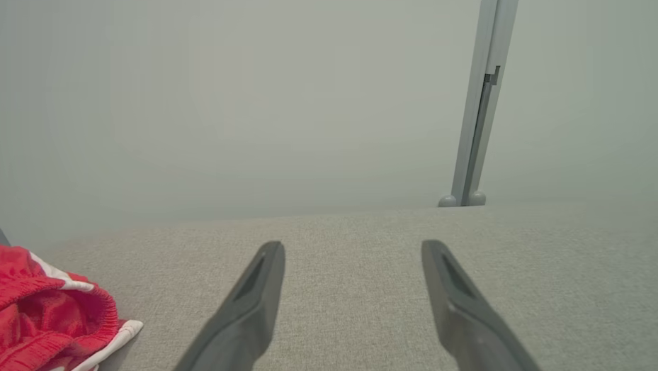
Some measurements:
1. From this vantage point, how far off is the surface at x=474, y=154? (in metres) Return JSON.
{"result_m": 0.73}
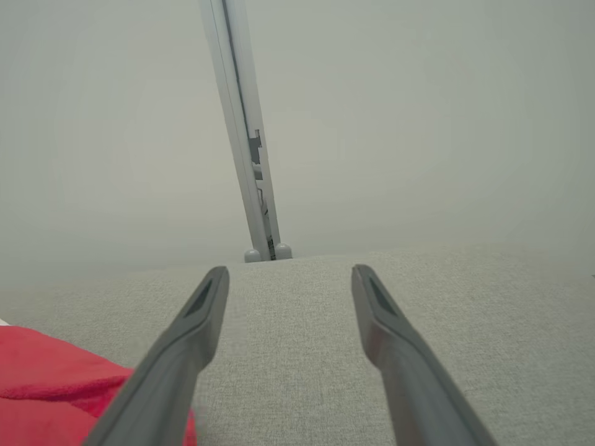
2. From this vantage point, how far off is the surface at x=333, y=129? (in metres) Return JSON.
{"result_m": 0.63}
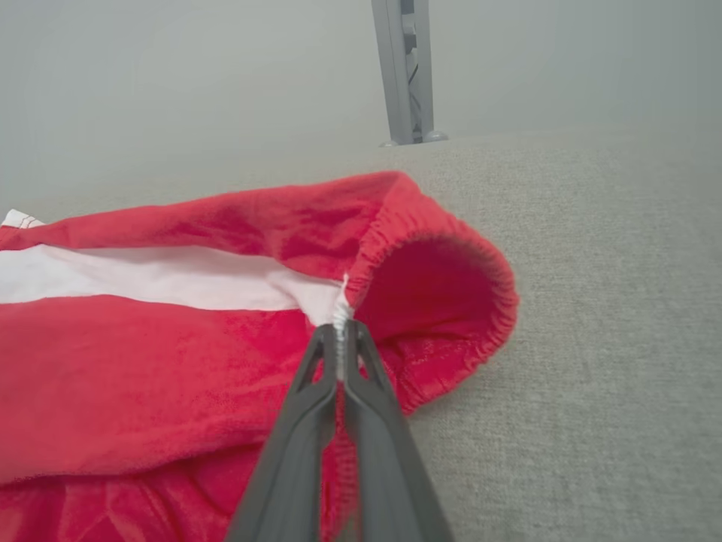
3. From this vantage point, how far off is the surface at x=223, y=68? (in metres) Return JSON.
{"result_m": 0.57}
